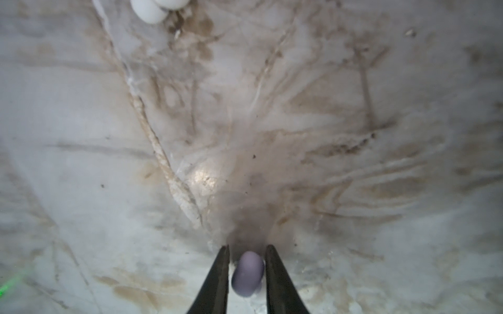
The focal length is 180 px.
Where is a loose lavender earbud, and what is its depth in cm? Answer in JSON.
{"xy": [248, 272], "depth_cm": 8.6}
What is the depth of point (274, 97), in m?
0.077
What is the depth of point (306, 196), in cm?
8.7
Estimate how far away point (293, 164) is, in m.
0.084
